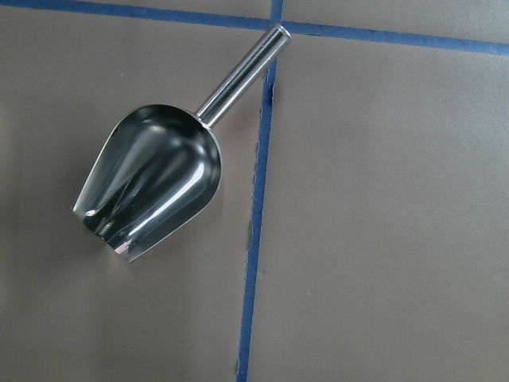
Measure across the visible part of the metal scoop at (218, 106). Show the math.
Real size ≈ 23.3 cm
Edges: (94, 232), (289, 36)
Apparent size = √((289 - 94)² + (232 - 36)²) = 276 px
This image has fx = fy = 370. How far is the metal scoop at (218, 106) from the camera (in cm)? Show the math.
Depth = focal length × real size / apparent size = 370 × 23.3 / 276 = 31.2 cm
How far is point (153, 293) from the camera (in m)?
0.35
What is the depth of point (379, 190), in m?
0.34
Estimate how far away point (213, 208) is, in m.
0.34
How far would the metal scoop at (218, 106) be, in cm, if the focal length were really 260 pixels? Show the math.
Depth = focal length × real size / apparent size = 260 × 23.3 / 276 = 21.9 cm
